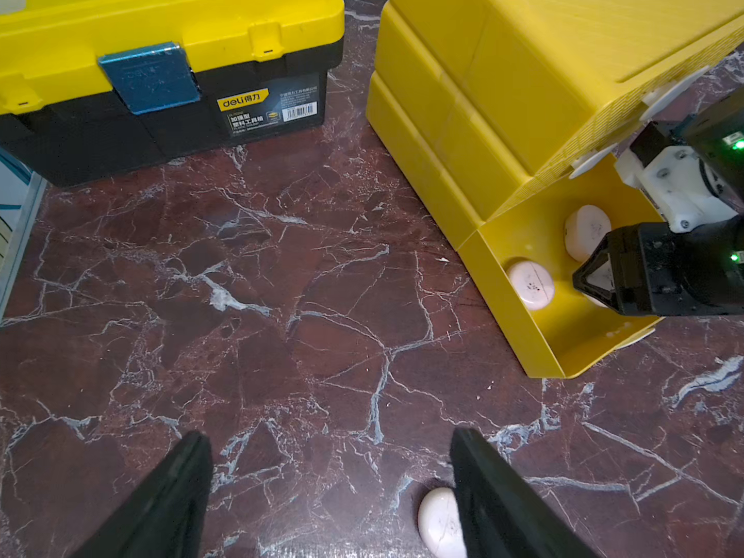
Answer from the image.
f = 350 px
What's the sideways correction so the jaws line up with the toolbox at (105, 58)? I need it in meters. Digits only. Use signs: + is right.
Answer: -0.180
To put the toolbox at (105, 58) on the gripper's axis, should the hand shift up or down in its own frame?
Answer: up
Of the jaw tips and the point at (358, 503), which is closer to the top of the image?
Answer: the jaw tips
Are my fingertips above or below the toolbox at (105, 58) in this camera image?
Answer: below
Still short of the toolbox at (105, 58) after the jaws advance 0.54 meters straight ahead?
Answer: nope
